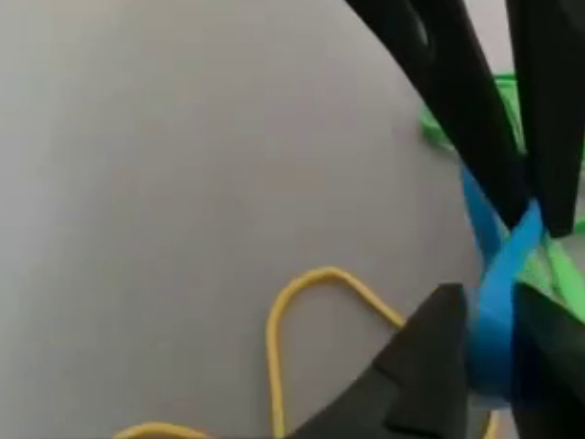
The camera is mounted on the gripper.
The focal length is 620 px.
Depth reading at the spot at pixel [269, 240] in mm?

184 mm

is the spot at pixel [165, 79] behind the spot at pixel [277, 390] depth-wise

yes

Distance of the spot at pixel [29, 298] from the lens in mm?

199 mm

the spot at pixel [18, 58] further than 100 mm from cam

yes

